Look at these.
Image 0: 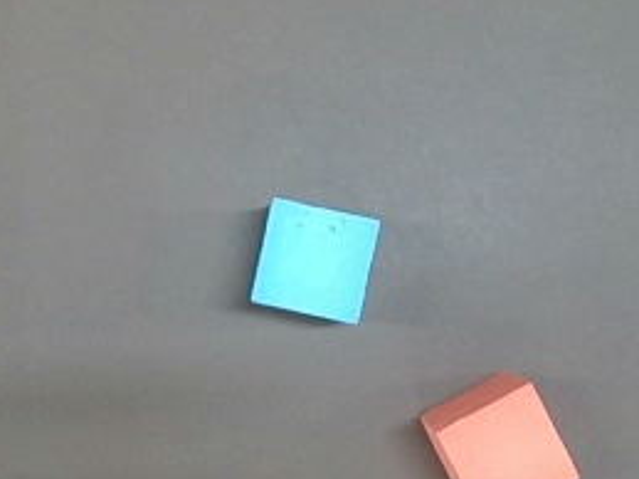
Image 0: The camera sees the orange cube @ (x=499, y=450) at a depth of 0.537 metres.
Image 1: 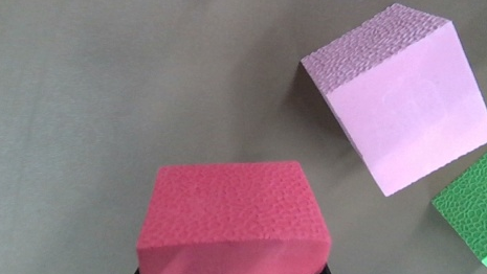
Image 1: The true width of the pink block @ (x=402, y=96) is 0.060 metres.
